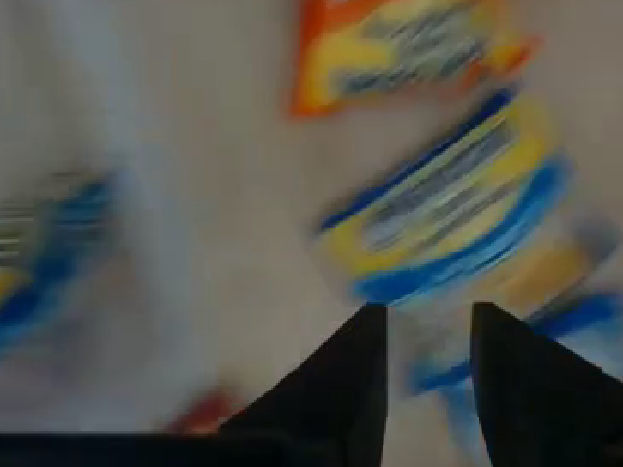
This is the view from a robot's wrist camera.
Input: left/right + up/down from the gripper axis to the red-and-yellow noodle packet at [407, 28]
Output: Move 0.1cm to the left and 5.9cm up.
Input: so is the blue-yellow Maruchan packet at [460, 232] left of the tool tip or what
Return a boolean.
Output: False
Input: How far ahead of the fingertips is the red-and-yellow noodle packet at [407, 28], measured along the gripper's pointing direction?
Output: Estimated 17.4cm.
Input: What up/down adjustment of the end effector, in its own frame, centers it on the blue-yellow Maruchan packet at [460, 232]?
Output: You'd move 5.1cm down.
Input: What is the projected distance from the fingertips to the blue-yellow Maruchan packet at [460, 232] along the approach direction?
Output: That'd be 20.6cm.
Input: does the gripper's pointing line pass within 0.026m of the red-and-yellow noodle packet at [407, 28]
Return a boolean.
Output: False
